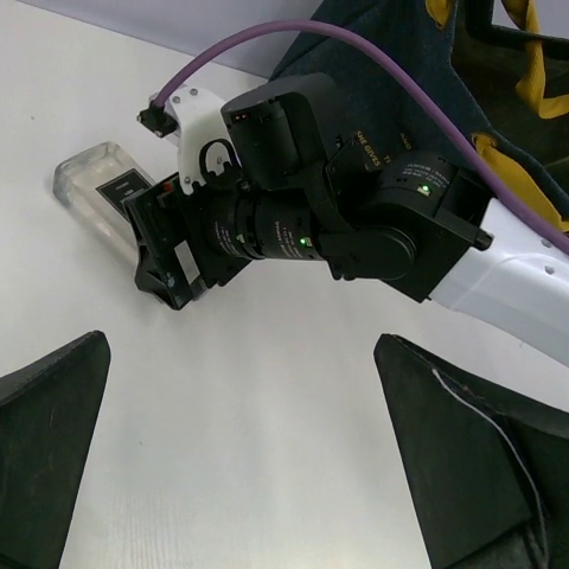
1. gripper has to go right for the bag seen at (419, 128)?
yes
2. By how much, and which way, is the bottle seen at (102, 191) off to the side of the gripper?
left 13.9 cm
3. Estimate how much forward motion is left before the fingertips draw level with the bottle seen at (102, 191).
26.5 cm
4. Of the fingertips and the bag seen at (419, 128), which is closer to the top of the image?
the bag seen at (419, 128)
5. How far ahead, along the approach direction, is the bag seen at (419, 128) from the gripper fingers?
38.3 cm
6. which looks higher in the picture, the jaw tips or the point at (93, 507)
the jaw tips
